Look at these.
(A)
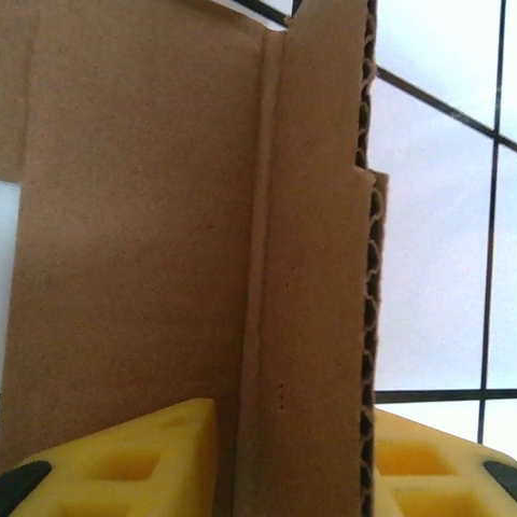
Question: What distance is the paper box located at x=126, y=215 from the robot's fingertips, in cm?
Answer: ~5.3 cm

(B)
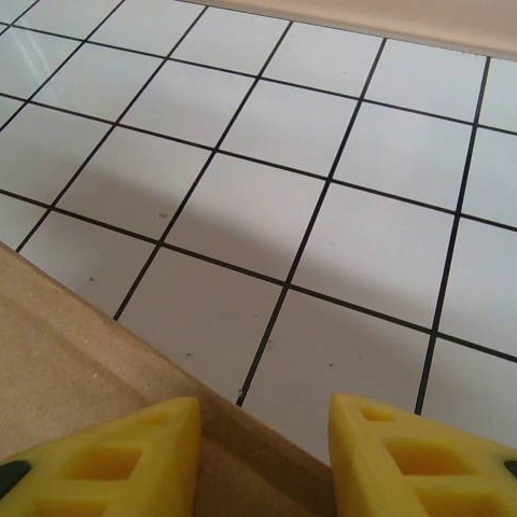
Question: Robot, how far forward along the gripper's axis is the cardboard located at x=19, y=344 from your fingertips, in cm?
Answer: ~2.6 cm

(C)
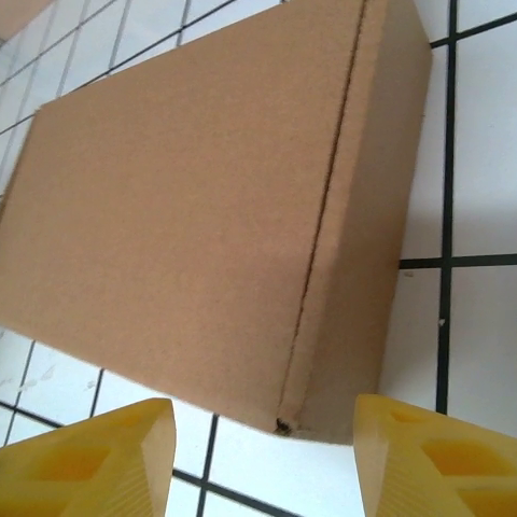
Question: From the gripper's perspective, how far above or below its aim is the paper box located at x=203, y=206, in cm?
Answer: 1.7 cm up

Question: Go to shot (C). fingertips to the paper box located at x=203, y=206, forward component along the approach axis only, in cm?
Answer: ~9.2 cm

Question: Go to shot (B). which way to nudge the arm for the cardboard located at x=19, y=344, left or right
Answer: left

